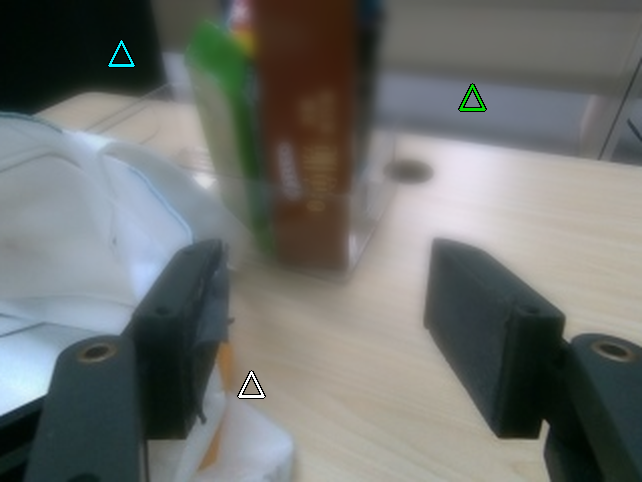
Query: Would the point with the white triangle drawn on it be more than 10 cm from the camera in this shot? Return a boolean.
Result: True
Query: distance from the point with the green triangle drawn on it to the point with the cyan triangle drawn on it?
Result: 158.6 cm
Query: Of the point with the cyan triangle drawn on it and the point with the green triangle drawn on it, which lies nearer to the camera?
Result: The point with the cyan triangle drawn on it
